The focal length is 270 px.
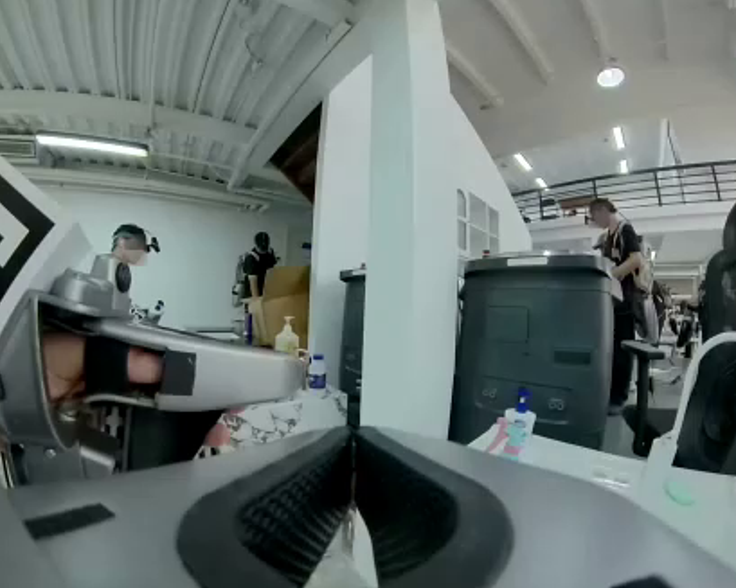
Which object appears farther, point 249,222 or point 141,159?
point 249,222

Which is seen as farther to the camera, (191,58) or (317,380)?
(191,58)

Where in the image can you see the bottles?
(517,425)

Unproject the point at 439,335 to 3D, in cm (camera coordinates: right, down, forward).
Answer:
(22.3, 12.9, 82.6)

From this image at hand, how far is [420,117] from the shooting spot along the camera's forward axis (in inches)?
29.19

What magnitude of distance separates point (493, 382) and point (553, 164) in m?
5.443

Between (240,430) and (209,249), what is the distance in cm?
326.4

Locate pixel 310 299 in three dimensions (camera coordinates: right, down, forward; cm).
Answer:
(-36.3, 3.5, 169.4)

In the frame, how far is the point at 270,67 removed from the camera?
1.515m

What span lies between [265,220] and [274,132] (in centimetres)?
188.1

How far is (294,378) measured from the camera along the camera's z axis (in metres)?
0.121

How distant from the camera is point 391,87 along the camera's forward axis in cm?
78.8

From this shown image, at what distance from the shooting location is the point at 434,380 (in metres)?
0.818

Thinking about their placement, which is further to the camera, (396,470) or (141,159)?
(141,159)

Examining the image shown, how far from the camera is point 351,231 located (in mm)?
1680

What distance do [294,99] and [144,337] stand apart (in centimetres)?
213.9

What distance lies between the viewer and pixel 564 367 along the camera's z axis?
73.2 cm

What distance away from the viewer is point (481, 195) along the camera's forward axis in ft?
7.768
